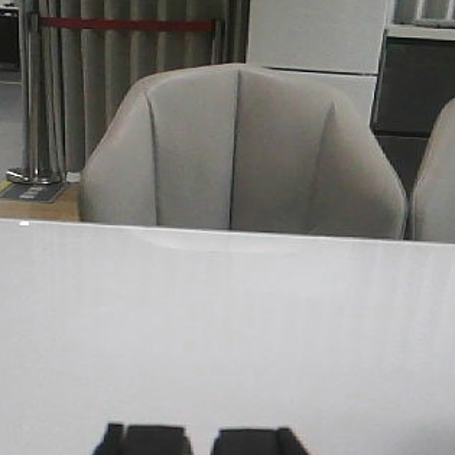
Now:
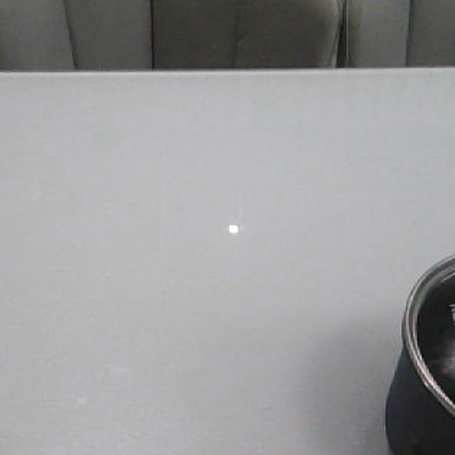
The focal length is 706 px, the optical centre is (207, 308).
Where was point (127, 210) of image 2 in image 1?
[206, 321]
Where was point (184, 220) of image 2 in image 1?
[261, 332]
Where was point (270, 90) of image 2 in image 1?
[343, 250]
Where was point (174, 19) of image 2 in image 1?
[250, 211]
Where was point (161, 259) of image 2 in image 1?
[237, 358]
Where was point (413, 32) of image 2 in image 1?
out of view
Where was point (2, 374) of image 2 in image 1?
[71, 434]
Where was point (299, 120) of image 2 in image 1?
[372, 271]
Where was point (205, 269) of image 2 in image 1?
[282, 369]
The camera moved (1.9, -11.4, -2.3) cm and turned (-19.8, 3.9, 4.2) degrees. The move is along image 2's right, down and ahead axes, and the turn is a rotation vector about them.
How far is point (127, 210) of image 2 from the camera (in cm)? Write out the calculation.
Match in image 1: (206, 321)
Lens distortion: small
Without the rotation = (206, 321) rotated by (19.8, -3.9, -4.2) degrees = (148, 70)
Disparity in y = 70 - 210 = -140 px
Pixels from centre = 70 - 308 = -238 px
Depth = (focal length * move down - pixels from centre * move ahead) / disparity = (706 * (-11.4) - (-238) * (-2.3)) / (-140) = (-8048.4 - 547.4) / (-140) = -8595.8 / (-140) = 61.4 cm
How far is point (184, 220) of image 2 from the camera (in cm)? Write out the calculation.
Match in image 1: (261, 332)
Lens distortion: small
Without the rotation = (261, 332) rotated by (19.8, -3.9, -4.2) degrees = (206, 79)
Disparity in y = 79 - 220 = -141 px
Pixels from centre = 79 - 308 = -229 px
Depth = (focal length * move down - pixels from centre * move ahead) / disparity = (706 * (-11.4) - (-229) * (-2.3)) / (-141) = (-8048.4 - 526.7) / (-141) = -8575.1 / (-141) = 60.8 cm
